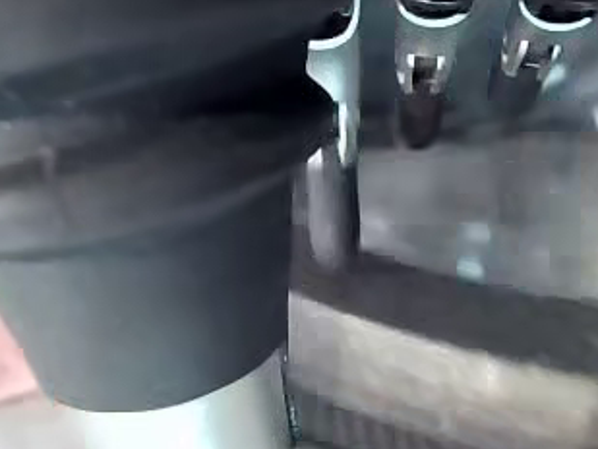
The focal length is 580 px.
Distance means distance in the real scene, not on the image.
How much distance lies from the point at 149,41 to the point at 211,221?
17 mm

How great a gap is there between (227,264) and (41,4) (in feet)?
0.09

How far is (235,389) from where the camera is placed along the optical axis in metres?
0.07

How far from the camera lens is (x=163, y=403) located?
0.06 m

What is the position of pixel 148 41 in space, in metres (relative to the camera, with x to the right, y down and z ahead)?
(-0.011, -0.014, 0.046)

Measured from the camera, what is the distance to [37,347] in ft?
0.20

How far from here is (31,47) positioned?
44mm

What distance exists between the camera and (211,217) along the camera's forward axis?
0.06 meters

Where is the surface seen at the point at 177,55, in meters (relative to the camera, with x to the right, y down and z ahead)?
(-0.010, -0.013, 0.049)

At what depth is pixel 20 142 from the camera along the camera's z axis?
0.05 metres

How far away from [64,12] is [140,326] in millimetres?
29

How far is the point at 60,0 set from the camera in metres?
0.04

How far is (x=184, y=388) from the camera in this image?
0.06m

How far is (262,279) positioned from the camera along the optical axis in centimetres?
6.4

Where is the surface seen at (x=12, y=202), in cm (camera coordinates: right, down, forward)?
(-2.4, -0.2, 5.0)

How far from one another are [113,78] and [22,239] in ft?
0.05
